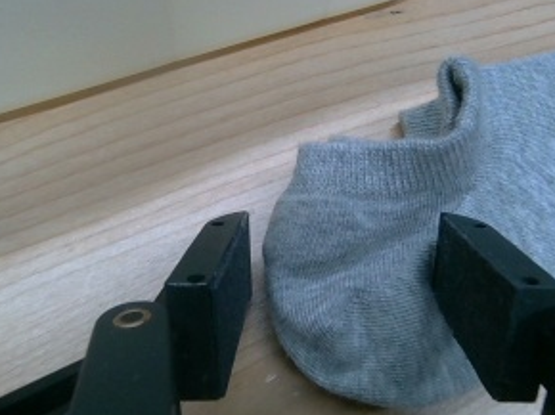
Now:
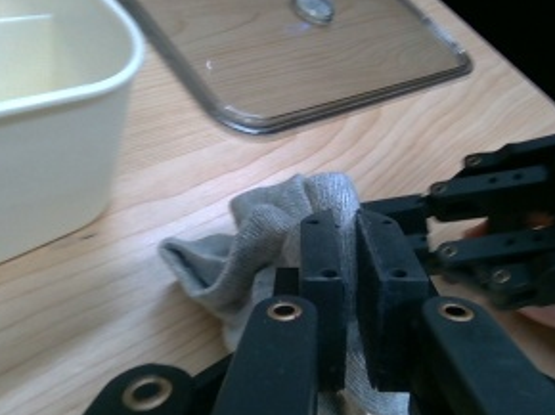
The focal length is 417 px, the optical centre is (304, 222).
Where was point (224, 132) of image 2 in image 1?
out of view
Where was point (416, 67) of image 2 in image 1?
out of view
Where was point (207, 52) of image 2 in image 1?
out of view
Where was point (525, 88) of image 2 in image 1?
out of view
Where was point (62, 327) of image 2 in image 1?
[384, 78]
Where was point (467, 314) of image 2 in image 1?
on the gripper
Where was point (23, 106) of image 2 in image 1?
out of view
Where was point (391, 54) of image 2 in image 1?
out of view
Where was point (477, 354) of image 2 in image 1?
on the gripper
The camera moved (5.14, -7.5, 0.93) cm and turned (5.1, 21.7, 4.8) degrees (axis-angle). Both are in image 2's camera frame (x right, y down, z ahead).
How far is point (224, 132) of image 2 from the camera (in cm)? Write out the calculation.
In image 1: out of view, so can't triangulate
Depth by eye ≈ 22.5 cm
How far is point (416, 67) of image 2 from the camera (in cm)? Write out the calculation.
In image 1: out of view, so can't triangulate
Depth by eye ≈ 35.7 cm
